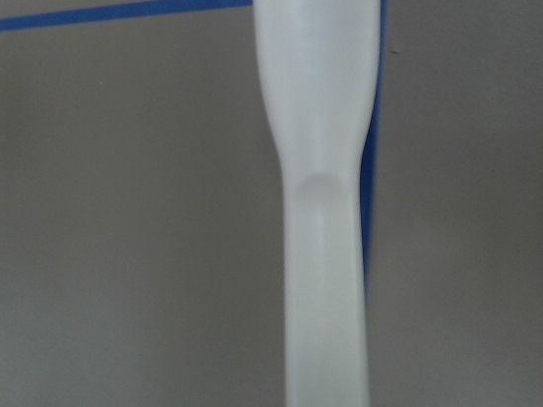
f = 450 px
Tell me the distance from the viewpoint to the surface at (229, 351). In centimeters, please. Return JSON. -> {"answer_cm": 31.7}
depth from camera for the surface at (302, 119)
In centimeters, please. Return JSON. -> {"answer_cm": 17.9}
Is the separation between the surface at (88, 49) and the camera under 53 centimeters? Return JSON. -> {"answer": true}
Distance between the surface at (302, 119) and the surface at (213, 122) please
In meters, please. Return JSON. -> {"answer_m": 0.133}
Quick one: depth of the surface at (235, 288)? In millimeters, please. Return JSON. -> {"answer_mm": 309}
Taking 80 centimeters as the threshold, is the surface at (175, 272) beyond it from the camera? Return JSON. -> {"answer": false}
